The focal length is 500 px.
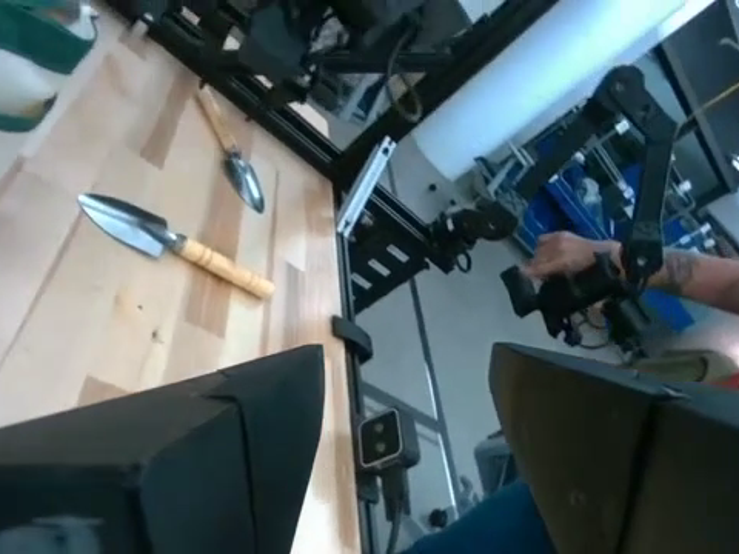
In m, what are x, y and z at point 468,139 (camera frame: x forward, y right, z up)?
(4.302, 0.850, 1.184)

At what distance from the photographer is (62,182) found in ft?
1.196

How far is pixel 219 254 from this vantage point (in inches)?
17.00

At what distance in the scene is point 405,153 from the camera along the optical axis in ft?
13.796

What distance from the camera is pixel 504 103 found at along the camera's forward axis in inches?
162.48

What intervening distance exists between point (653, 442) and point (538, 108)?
4505 mm

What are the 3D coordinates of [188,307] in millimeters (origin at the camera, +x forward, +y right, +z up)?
(391, -143, -24)

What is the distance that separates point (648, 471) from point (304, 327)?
0.440 metres

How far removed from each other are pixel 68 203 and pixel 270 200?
0.801 feet

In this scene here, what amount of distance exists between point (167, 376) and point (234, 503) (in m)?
0.310

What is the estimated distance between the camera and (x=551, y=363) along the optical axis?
0.085 meters

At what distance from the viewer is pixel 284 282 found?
1.656 feet

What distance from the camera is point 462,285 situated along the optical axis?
11.640 ft

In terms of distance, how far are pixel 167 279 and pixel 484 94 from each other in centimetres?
421.2

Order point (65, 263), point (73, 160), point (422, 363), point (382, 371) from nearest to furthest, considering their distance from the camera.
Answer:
point (65, 263), point (73, 160), point (382, 371), point (422, 363)

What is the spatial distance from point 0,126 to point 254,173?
35.2 cm

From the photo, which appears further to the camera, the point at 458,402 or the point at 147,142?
the point at 458,402

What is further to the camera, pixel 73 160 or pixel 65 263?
pixel 73 160

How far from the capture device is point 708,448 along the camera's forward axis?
0.175 feet

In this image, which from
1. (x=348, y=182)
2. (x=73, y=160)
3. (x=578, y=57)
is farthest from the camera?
(x=578, y=57)

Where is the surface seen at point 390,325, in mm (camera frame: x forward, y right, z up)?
(2454, 100, -238)

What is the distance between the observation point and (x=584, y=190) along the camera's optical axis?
4.588 meters

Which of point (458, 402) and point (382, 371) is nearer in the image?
point (382, 371)
